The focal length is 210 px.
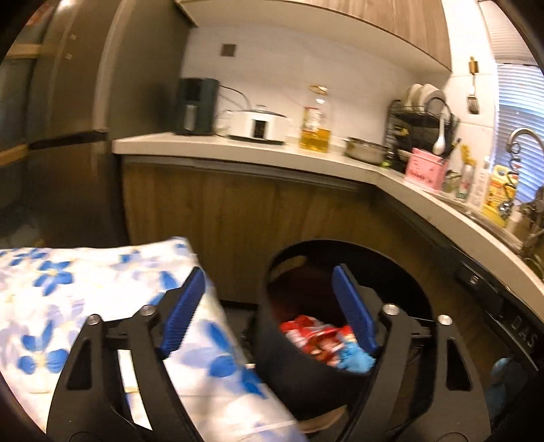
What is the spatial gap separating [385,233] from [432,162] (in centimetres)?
31.7

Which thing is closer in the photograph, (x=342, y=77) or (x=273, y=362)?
(x=273, y=362)

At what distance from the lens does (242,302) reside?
3.060 ft

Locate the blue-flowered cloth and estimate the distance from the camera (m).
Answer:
(101,295), 0.208 m

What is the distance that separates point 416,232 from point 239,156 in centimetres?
56.3

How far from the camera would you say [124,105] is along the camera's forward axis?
57.5 centimetres

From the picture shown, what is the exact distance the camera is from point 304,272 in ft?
1.052

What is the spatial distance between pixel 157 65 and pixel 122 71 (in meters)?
0.273

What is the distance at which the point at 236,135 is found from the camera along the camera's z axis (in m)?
0.856

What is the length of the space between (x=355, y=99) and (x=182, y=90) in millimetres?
977

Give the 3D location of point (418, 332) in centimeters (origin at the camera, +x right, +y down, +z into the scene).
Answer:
(6.4, 4.9, 6.1)

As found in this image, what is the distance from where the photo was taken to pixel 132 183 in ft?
2.199

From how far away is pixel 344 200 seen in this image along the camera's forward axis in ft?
2.327

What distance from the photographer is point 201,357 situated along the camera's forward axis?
0.598 ft

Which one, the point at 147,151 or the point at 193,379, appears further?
the point at 147,151

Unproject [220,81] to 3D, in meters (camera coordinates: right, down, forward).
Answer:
(-0.282, -0.778, 0.986)

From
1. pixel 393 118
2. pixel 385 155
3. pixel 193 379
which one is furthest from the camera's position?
pixel 393 118

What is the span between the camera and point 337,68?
3.141 feet
